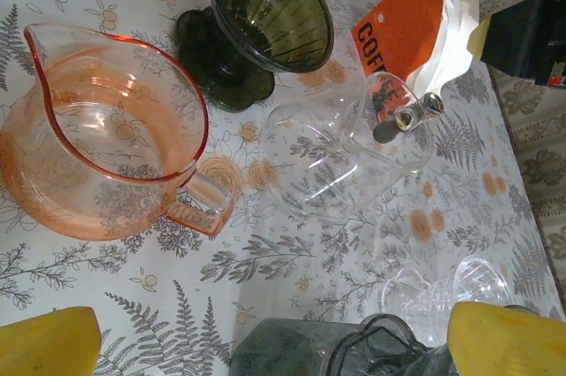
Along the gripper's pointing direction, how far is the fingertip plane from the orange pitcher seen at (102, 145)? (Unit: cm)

16.1 cm.

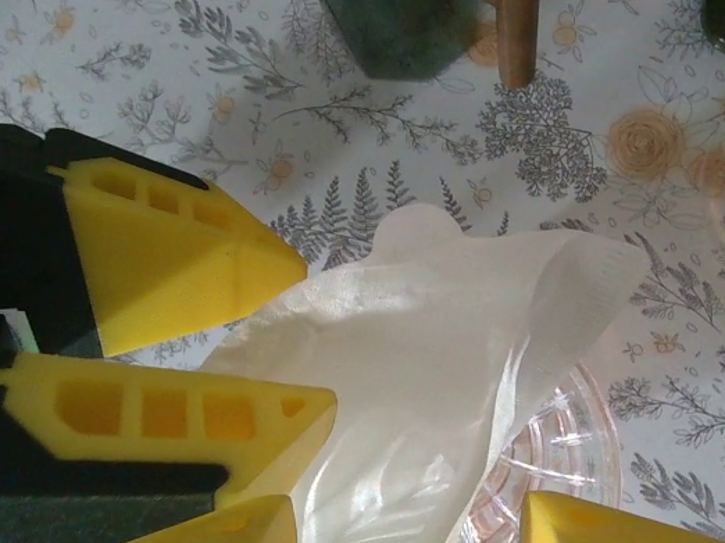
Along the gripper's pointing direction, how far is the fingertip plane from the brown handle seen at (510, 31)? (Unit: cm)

21.3 cm.

